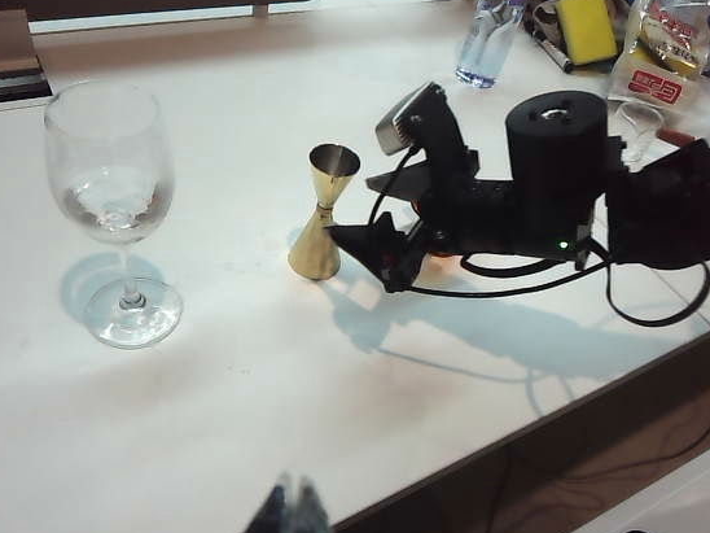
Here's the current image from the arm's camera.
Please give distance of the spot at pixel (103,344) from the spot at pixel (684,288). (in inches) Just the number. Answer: 23
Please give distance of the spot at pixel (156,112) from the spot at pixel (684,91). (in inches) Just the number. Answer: 30
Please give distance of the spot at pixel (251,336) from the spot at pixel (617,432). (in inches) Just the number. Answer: 42
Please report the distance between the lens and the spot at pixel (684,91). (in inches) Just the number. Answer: 33
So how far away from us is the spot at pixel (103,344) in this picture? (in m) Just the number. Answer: 0.47
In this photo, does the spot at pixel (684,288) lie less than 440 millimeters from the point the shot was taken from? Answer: No.
